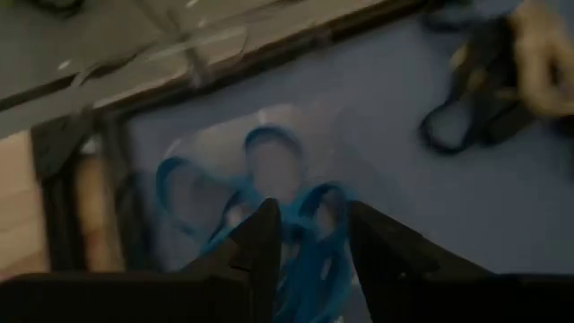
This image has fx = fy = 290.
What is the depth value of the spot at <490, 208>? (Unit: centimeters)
That's 24.6 cm.
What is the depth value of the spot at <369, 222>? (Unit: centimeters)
That's 8.5 cm.
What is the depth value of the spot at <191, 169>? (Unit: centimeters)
That's 26.9 cm.
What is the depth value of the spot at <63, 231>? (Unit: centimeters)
That's 24.0 cm.
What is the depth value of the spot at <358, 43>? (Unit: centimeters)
That's 31.9 cm.
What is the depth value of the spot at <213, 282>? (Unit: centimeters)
That's 3.8 cm.
